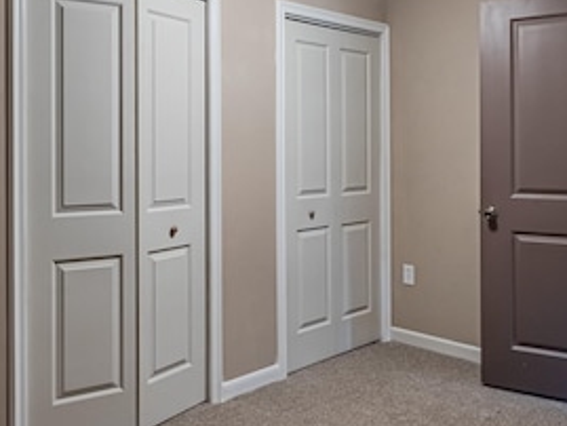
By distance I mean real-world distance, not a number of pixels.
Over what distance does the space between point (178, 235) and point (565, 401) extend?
204 cm

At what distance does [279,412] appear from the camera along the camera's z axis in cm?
321

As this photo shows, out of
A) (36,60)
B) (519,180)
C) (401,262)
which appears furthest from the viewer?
(401,262)

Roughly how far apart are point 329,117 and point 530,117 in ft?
3.80

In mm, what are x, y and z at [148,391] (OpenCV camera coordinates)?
(-590, 776, 3017)

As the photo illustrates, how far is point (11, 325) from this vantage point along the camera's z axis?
8.45ft

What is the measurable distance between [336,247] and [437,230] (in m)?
0.64

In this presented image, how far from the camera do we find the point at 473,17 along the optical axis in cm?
376

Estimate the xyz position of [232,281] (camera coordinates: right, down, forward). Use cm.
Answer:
(-25, 34, 339)

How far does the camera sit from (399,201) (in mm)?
4228

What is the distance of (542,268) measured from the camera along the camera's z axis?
3.25 metres

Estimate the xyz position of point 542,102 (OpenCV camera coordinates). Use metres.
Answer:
(1.28, -0.55, 3.17)

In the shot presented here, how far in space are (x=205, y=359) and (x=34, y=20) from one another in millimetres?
1746

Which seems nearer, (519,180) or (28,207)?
(28,207)

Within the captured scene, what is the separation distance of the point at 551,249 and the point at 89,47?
2.34 metres

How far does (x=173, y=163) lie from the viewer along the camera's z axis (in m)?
3.07

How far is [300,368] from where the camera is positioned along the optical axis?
3787 mm

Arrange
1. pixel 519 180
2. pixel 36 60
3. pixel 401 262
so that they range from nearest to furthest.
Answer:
pixel 36 60, pixel 519 180, pixel 401 262

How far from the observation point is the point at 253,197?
3.45 m

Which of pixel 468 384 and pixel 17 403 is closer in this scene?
pixel 17 403

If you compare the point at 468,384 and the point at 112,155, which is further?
the point at 468,384

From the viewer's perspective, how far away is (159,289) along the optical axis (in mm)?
3045

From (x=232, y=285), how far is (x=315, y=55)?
1.39m
